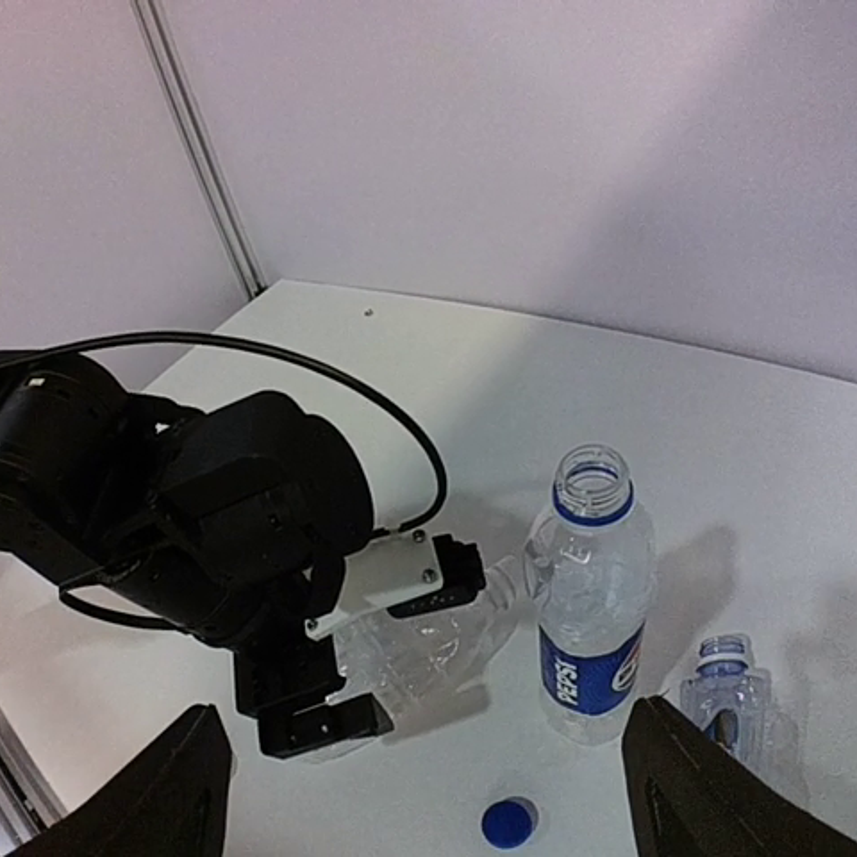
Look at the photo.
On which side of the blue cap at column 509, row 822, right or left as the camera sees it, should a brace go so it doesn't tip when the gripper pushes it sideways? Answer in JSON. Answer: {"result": "right"}
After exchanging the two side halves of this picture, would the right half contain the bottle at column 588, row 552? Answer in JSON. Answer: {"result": "no"}
